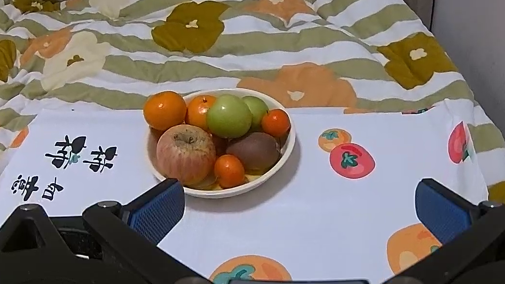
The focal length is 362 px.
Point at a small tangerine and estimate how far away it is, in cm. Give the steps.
Location: (229, 170)
Edges: (225, 154), (233, 187)
Apparent span = sqrt((233 - 225)^2 + (187 - 154)^2) = 34 px
Real span ≈ 3.9 cm
Depth = focal length * real span / apparent span = 362 * 3.9 / 34 = 41.5 cm
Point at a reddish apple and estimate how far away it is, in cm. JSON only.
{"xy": [185, 156], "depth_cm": 38.6}
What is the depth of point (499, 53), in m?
1.007
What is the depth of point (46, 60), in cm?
99.1
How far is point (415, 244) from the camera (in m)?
0.366
